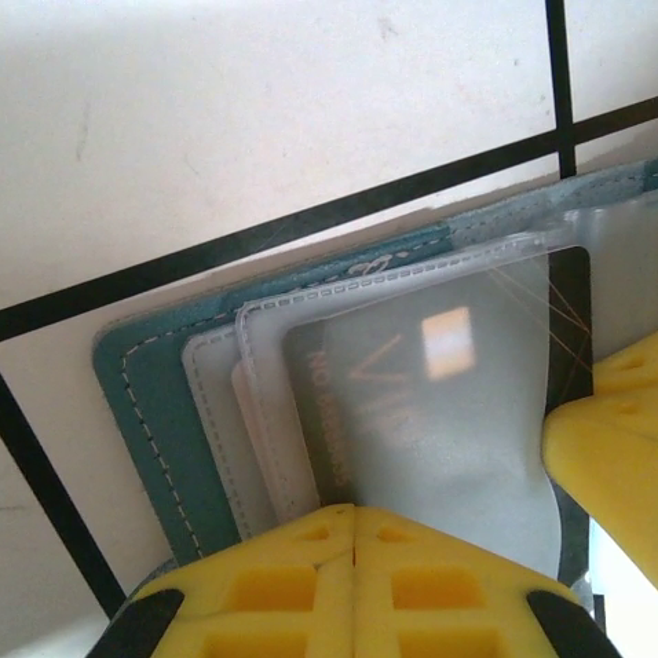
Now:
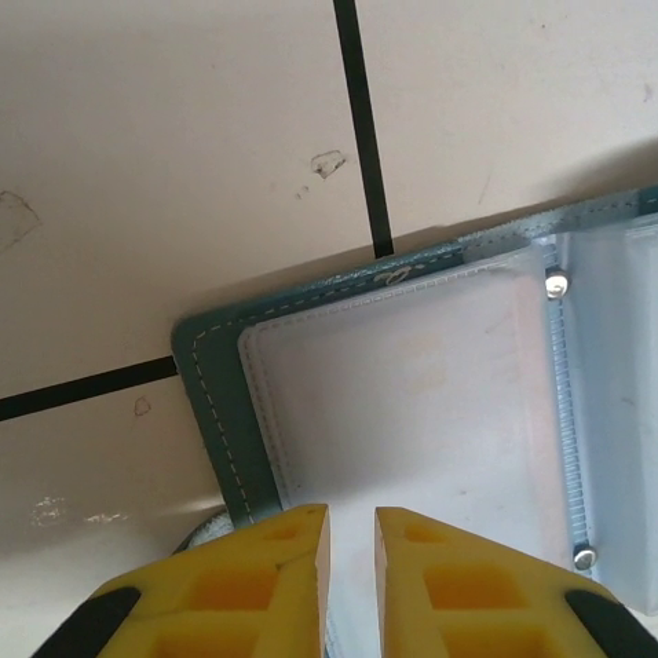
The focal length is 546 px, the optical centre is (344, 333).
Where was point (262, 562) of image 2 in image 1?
on the gripper
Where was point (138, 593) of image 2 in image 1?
on the gripper
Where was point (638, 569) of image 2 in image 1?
hidden
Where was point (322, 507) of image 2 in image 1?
on the gripper
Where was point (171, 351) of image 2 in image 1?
moved
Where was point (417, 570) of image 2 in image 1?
on the gripper
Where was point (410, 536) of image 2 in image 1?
on the gripper
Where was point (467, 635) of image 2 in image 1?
on the gripper
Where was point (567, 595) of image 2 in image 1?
on the gripper
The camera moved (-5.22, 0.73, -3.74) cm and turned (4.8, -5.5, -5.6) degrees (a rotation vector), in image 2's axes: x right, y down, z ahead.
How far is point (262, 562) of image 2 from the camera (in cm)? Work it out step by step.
In image 1: it moves with the camera, so can't triangulate
Estimated depth ~ 7.0 cm
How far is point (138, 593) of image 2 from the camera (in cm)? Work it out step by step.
In image 1: it moves with the camera, so can't triangulate
Estimated depth ~ 6.3 cm
